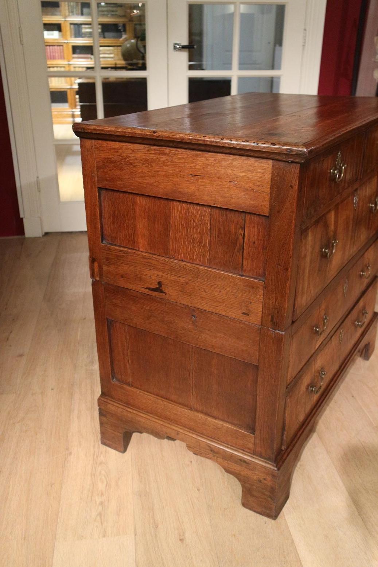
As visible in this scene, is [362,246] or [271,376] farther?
[362,246]

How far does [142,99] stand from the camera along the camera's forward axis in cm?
323

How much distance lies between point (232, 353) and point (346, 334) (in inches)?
24.3

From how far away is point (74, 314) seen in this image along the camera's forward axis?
8.09 feet

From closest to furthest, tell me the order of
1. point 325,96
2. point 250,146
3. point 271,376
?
point 250,146, point 271,376, point 325,96

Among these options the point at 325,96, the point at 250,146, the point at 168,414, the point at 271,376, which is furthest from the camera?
the point at 325,96

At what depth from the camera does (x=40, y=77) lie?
3.07 m

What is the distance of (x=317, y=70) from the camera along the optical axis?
324 centimetres

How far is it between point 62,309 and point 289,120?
1562mm

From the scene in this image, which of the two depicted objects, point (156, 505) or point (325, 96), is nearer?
point (156, 505)

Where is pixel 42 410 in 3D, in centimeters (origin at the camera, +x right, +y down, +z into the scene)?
(-50, 43, 181)

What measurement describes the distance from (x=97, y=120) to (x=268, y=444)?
898 mm

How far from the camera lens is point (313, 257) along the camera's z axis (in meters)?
1.24

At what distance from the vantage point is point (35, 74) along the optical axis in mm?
3061

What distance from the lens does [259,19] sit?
10.2 ft

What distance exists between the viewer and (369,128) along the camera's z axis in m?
1.42

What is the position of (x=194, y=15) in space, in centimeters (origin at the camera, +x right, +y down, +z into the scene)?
(3, -157, 310)

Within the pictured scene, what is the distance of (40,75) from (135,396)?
230cm

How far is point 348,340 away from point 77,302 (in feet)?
4.42

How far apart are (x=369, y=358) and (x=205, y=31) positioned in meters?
2.15

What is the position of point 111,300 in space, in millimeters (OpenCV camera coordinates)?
(-209, 46, 1431)

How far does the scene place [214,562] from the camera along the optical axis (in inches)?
49.9
